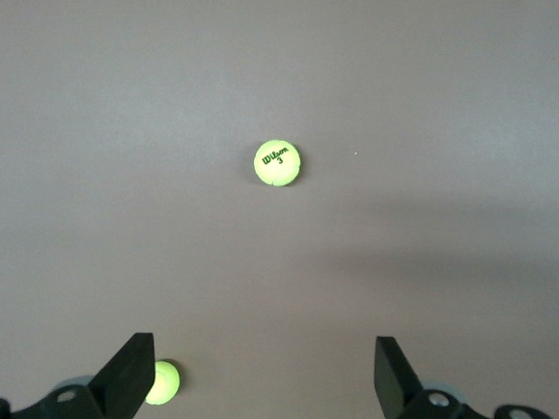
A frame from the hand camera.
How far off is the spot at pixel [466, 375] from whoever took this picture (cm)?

approximately 62.0 centimetres

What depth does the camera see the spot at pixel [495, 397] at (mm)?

approximately 621 millimetres

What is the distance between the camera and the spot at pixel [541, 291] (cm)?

approximately 59.4 centimetres

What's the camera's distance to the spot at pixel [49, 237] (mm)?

approximately 642 millimetres

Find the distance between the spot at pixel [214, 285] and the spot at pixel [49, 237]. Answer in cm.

approximately 29.4 centimetres

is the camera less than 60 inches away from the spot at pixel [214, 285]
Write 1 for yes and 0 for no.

1

